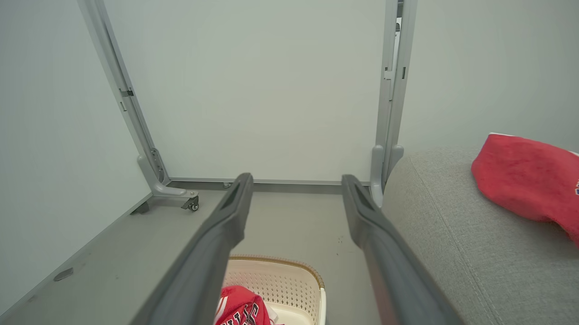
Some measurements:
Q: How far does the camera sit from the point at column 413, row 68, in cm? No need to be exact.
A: 68 centimetres
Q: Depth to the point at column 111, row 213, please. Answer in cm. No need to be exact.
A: 78 centimetres
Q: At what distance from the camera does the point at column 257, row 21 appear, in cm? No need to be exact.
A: 70 centimetres
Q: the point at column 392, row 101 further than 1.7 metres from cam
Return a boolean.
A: false
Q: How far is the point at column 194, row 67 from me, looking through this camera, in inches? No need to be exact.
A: 32 inches
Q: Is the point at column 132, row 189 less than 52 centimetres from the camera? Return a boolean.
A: false
